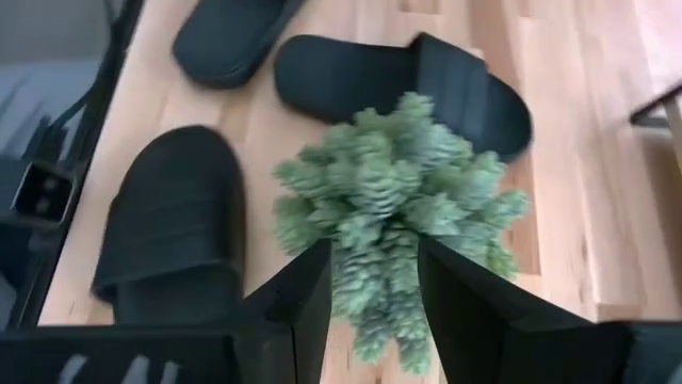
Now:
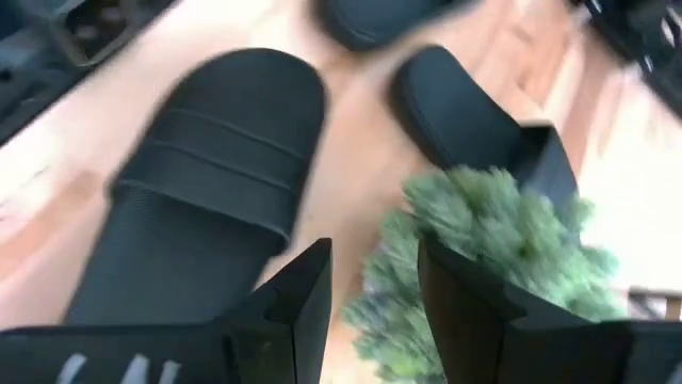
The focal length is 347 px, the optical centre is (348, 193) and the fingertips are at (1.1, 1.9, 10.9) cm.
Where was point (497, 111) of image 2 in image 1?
[379, 51]
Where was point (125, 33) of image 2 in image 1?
[74, 186]
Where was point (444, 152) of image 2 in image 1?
[340, 114]
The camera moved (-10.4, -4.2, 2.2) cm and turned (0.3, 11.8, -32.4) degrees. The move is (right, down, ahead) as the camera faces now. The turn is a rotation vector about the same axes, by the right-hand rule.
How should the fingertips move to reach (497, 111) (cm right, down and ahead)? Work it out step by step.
In image 1: (379, 51)
Lens distortion: small
Without the rotation = (379, 51) rotated by (-0.3, -11.8, 32.4) degrees = (381, 74)
Shift in x = 381 - 497 = -116 px
Pixels from centre = 381 - 348 = 33 px
Depth = (focal length · move right - pixels from centre · move ahead) / shift = (347 · (-10.4) - 33 · 2.2) / (-116) = (-3608.8 - 72.6) / (-116) = -3681.4 / (-116) = 31.7 cm
Right of the camera = (x - centre x) · depth / focal length = (497 - 348) · 31.7 / 347 = 13.6 cm
Down from the camera = (y - centre y) · depth / focal length = (111 - 193) · 31.7 / 347 = -7.5 cm
Offset = (right, down, depth) - fingertips = (13.6, -7.5, 31.7) - (1.1, 1.9, 10.9) = (12.5, -9.4, 20.8) cm
Is that point where the fingertips would close? no
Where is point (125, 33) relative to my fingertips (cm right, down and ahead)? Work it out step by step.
In image 1: (74, 186)
Lens distortion: small
Without the rotation = (74, 186) rotated by (-0.3, -11.8, 32.4) degrees = (-2, -12)
Shift in x = -2 - 125 = -127 px
Pixels from centre = -2 - 348 = -350 px
Depth = (focal length · move right - pixels from centre · move ahead) / shift = (347 · (-10.4) - (-350) · 2.2) / (-127) = (-3608.8 - (-770)) / (-127) = -2838.8 / (-127) = 22.4 cm
Right of the camera ≈ -14.6 cm
Down from the camera ≈ -10.5 cm
Offset = (right, down, depth) - fingertips = (-14.6, -10.5, 22.4) - (1.1, 1.9, 10.9) = (-15.7, -12.4, 11.5) cm
Is that point where the fingertips would close? no
